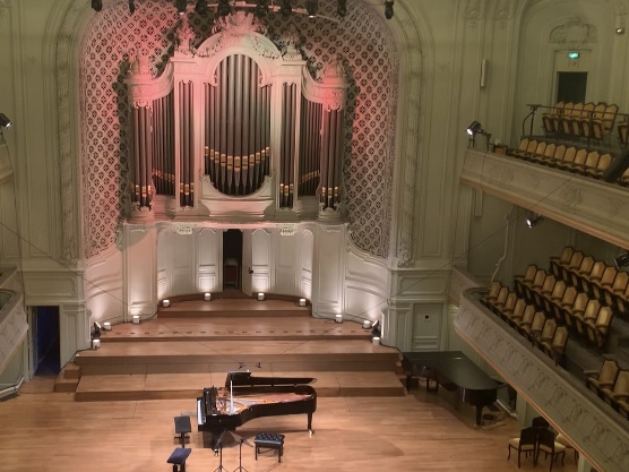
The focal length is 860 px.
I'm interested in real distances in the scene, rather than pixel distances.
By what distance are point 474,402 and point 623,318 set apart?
2727 millimetres

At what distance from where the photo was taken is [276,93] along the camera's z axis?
48.4 feet

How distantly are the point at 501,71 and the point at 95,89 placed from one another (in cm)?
656

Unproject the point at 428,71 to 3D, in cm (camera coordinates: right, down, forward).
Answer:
(181, -262, 1387)

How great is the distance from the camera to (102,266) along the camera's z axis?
1446cm

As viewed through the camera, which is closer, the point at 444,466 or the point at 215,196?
the point at 444,466

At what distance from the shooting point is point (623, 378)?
8794mm

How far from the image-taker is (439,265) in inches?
577

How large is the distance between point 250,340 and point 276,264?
82.2 inches

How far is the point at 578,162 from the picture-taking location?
11175 millimetres

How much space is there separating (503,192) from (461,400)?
3398mm

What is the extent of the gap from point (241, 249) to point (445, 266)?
13.0 feet

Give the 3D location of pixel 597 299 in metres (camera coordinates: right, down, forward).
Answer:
(3.64, 0.82, 11.31)

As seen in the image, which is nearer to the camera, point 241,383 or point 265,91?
point 241,383

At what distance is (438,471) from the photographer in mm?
11290

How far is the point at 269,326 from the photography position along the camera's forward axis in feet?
49.7

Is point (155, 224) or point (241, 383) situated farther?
point (155, 224)

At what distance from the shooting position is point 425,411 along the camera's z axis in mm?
13212

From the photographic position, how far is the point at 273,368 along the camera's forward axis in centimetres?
1413

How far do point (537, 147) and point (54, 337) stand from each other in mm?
9014

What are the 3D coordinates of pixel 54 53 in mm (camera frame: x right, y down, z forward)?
(-3980, -2795, 12988)
